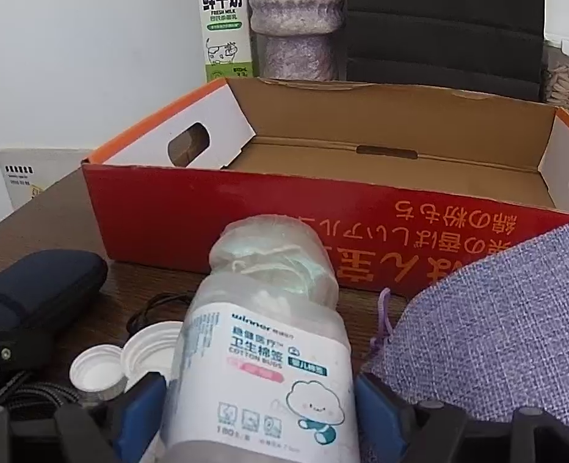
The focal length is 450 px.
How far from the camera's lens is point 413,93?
39.4 cm

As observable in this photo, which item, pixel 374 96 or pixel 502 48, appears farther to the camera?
pixel 502 48

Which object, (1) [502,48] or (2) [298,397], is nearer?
(2) [298,397]

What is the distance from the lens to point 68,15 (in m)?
0.805

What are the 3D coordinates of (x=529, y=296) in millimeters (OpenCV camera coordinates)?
(86, 21, 141)

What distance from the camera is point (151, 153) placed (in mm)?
313

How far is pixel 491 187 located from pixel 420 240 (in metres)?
0.196

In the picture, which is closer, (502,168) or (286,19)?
(502,168)

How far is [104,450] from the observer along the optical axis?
0.224 ft

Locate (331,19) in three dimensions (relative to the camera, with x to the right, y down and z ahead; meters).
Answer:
(0.065, -0.288, 0.567)

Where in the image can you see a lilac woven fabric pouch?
[559,322]

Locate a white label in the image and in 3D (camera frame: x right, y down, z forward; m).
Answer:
(260,383), at (-0.006, 0.041, 0.117)

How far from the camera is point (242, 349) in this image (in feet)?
0.410

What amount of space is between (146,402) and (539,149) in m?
0.409

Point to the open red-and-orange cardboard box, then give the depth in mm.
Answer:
(321, 212), 221 mm

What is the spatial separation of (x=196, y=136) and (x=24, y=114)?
87.1 cm

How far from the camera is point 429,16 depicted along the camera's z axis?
0.510m

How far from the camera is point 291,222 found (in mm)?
219

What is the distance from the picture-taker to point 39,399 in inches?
7.12

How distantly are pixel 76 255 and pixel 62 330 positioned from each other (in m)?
0.045
